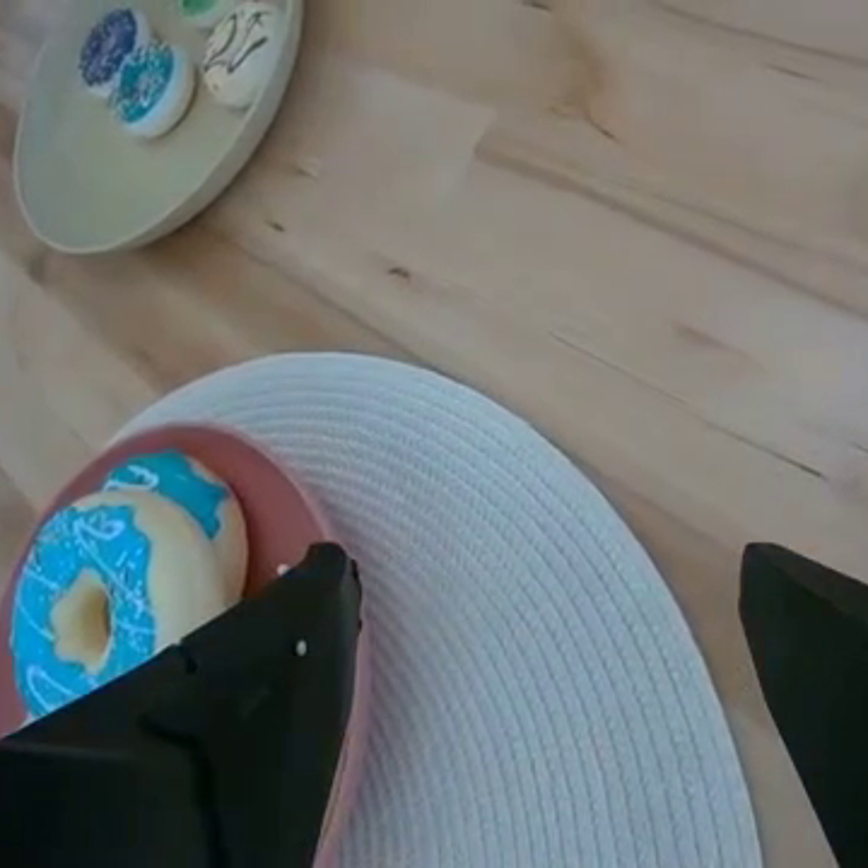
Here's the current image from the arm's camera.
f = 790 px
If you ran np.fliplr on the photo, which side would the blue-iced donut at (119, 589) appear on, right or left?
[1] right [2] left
1
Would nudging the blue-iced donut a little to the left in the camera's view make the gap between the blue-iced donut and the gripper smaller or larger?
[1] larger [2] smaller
1
